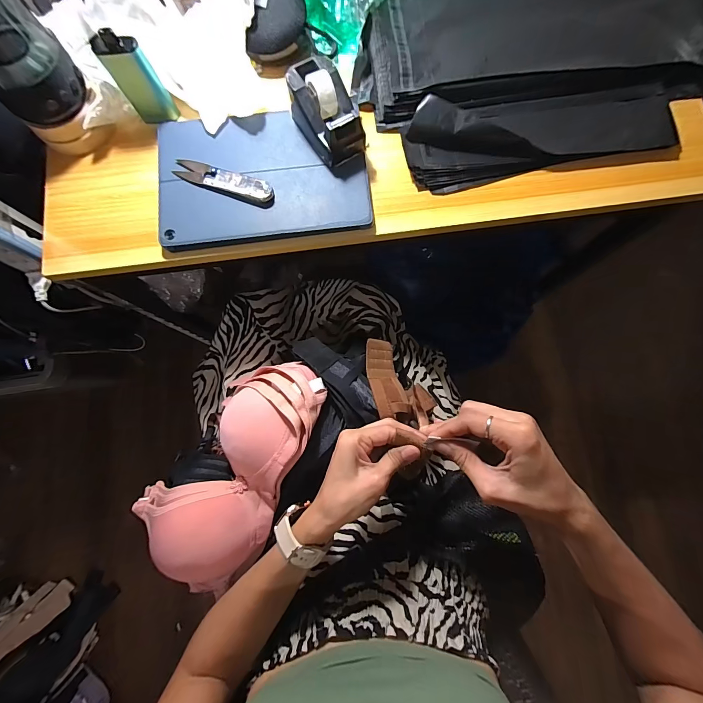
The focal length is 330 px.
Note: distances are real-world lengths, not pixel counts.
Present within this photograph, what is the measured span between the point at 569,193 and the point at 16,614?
1.41 meters

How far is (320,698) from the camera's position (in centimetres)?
23.2

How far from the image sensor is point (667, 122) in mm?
390

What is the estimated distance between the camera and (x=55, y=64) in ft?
1.11

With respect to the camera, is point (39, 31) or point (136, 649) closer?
point (39, 31)

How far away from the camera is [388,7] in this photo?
403mm

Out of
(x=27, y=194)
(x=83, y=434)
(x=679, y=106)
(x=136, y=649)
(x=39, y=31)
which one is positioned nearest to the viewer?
(x=39, y=31)

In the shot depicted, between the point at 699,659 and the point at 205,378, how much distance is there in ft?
2.09

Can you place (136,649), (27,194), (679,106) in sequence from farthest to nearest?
(136,649)
(27,194)
(679,106)

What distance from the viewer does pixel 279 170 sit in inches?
15.16

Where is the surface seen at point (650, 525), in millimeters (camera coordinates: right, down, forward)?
(861, 502, 963)

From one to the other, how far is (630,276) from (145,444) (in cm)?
143.6

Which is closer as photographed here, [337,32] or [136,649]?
[337,32]

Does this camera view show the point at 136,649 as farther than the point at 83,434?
No

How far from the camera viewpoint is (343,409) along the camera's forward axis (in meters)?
0.37

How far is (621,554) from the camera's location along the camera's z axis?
0.852 ft

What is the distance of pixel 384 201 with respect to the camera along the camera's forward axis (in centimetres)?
39.1

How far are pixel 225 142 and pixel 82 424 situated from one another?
101.9 centimetres

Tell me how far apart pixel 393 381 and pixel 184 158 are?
0.36m

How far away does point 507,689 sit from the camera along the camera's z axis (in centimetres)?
35.4

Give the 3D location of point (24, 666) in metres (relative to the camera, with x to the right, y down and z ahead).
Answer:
(-0.750, 0.724, 0.767)

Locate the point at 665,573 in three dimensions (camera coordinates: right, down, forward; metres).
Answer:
(0.879, 0.621, 0.935)

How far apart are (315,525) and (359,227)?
0.31m
